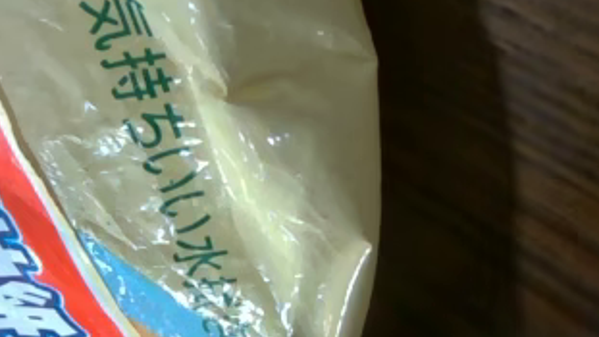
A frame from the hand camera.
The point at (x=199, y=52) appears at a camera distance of 6.2 centimetres.
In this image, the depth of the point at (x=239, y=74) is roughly 6.1 centimetres.
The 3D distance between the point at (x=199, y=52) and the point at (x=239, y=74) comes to 0.5 centimetres.
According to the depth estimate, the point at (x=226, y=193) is 7.4 centimetres from the camera.
